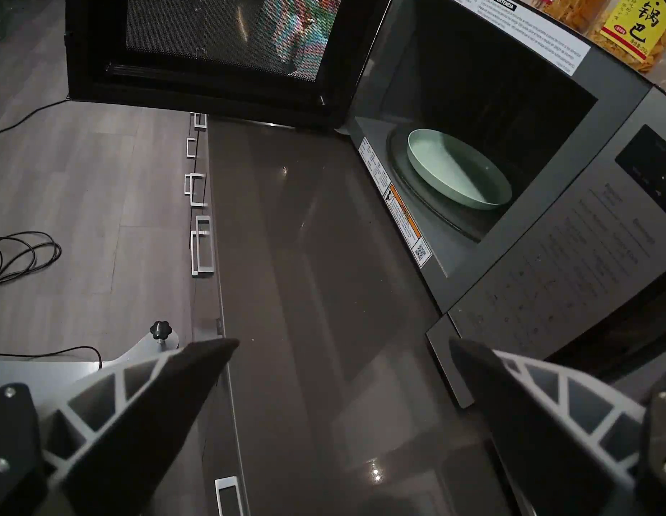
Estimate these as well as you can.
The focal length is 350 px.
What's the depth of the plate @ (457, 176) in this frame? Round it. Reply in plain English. 52 centimetres or so.
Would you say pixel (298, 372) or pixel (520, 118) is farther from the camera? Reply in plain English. Farther: pixel (520, 118)
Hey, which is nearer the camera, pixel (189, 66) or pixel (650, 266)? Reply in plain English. Pixel (650, 266) is nearer.
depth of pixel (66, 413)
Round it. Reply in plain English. Pixel (66, 413) sits about 6 centimetres away.
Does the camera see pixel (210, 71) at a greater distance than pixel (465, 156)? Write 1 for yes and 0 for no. 0
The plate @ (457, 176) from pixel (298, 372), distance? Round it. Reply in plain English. Approximately 38 centimetres.
